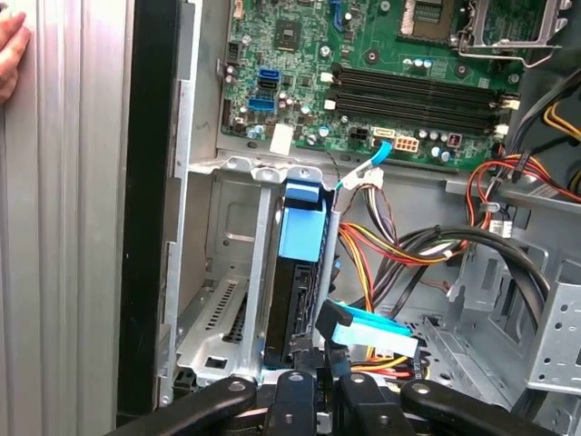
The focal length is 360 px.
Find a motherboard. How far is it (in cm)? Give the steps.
Position in the image: (343, 76)
Opposite edges: (223, 63), (517, 90)
Size in pixels = sqrt((517 - 223)**2 + (90 - 63)**2) = 295 px
Actual size ~ 24.6 cm
Distance = focal length * actual size / size in pixels = 360 * 24.6 / 295 = 30.0 cm
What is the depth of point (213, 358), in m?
0.220
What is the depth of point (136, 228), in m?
0.170
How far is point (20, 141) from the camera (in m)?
0.337
